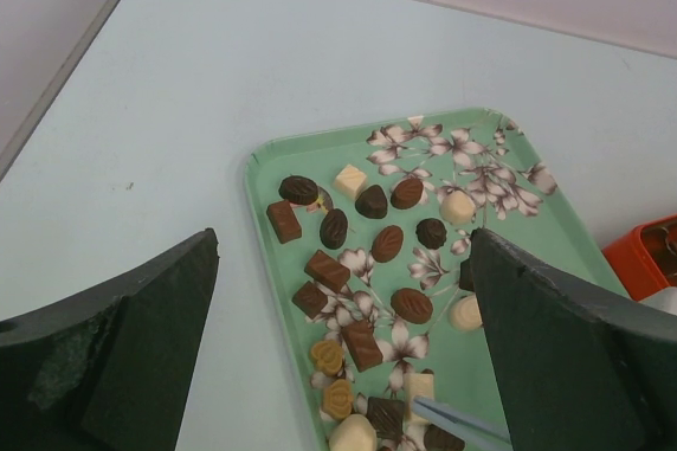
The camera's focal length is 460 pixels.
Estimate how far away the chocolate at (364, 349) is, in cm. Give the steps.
Real size ≈ 3.4 cm
Opposite edges: (352, 323), (371, 365)
Size in the image = √((371 - 352)² + (365 - 323)²) = 46 px
Distance from the camera = focal length × real size / size in the image = 460 × 3.4 / 46 = 34.0 cm
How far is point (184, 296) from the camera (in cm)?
12.0
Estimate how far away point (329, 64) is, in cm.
54.3
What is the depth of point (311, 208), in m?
0.426
